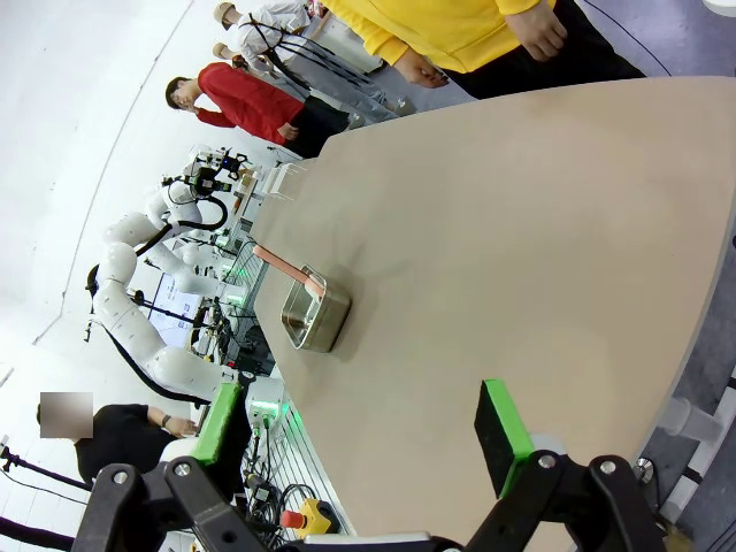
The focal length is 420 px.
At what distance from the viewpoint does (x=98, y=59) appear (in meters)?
3.450

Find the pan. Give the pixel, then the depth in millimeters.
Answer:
(316, 316), 661 millimeters

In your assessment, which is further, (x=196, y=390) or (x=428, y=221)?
(x=196, y=390)

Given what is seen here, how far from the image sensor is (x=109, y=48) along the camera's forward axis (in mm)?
3468

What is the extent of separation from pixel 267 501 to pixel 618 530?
1.168 m

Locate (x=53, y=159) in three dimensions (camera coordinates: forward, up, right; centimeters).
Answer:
(353.8, 137.2, -349.7)

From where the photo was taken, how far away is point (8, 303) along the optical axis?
357.8cm

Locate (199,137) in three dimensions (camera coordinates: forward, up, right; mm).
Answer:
(4143, 1600, -1864)

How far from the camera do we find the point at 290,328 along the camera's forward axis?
0.788 metres

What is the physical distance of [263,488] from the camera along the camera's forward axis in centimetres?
106.4

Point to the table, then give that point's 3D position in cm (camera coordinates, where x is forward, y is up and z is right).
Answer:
(518, 230), at (42.6, 5.6, 15.9)

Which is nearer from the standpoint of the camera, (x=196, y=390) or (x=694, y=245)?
(x=694, y=245)

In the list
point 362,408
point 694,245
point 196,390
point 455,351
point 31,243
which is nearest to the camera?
point 694,245

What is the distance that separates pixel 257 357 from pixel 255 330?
0.611 feet

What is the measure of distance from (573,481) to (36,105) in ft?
17.660

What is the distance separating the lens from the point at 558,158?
0.403m

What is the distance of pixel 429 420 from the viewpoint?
1.433ft

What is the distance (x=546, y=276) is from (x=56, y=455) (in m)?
3.905

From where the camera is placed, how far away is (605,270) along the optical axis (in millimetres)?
315
